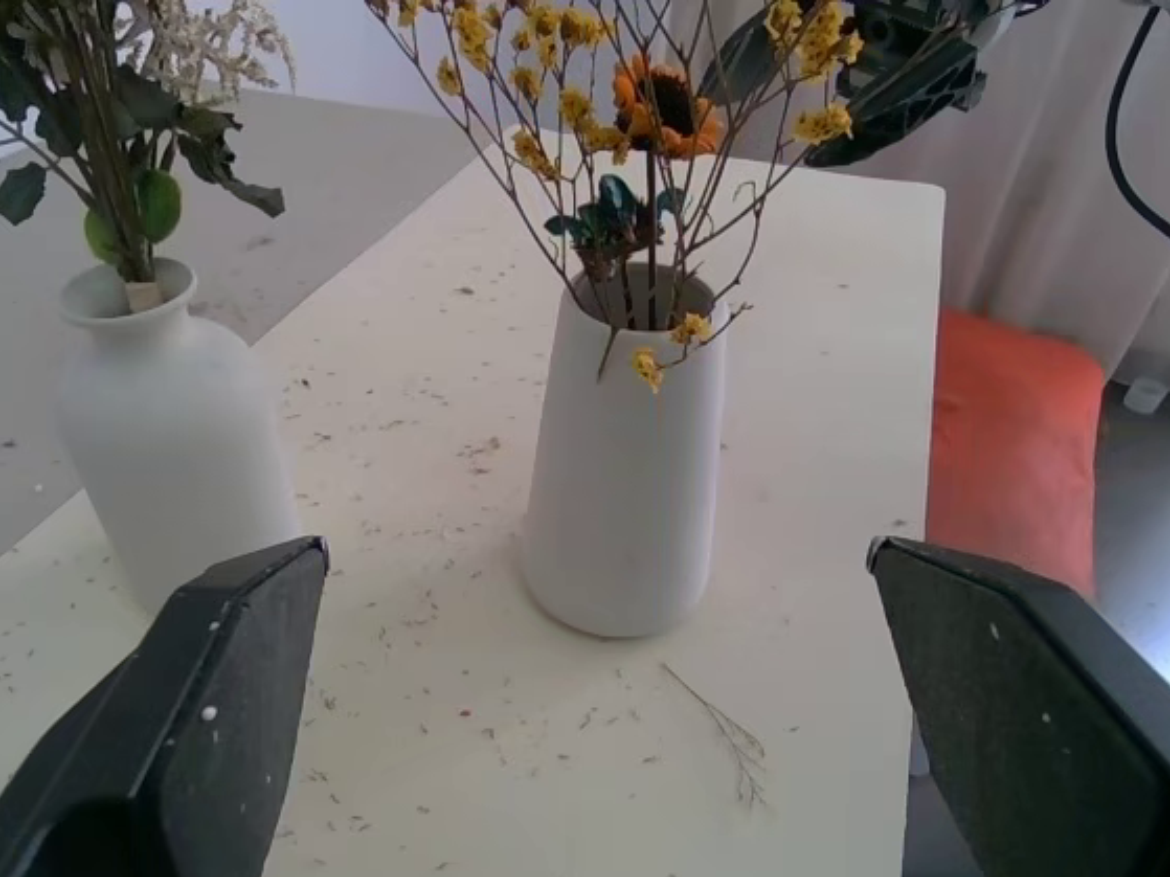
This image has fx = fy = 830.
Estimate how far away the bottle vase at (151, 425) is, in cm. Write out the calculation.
Physical size ≈ 7.4 cm
Opposite edges: (72, 464), (263, 372)
Apparent size = √((263 - 72)² + (464 - 372)²) = 212 px
Depth = focal length × physical size / apparent size = 830 × 7.4 / 212 = 29.0 cm
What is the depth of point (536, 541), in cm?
33.3
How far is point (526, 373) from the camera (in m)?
0.485
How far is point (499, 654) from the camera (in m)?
0.338
